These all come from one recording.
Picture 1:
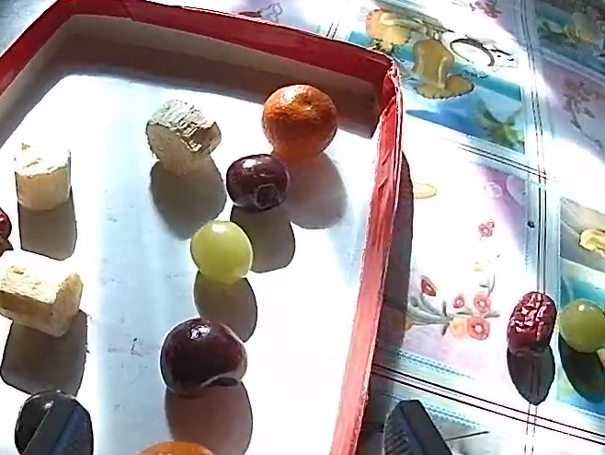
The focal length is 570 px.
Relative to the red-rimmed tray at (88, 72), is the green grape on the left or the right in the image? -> right
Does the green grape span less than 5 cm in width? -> yes
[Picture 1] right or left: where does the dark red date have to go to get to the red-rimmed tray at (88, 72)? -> left
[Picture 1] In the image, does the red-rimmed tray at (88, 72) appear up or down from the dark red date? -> up
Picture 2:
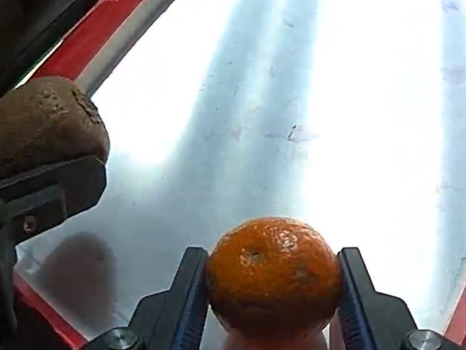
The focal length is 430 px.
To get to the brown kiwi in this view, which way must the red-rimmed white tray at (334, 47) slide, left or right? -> left
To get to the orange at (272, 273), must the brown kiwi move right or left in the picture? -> right
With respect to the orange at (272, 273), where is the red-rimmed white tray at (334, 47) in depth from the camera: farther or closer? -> farther
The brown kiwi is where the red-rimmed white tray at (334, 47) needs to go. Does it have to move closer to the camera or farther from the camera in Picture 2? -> closer
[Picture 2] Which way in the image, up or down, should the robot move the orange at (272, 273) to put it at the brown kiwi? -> up
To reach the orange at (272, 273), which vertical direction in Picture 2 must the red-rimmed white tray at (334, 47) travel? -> down
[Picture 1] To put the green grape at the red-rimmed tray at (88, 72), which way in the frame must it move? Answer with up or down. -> up
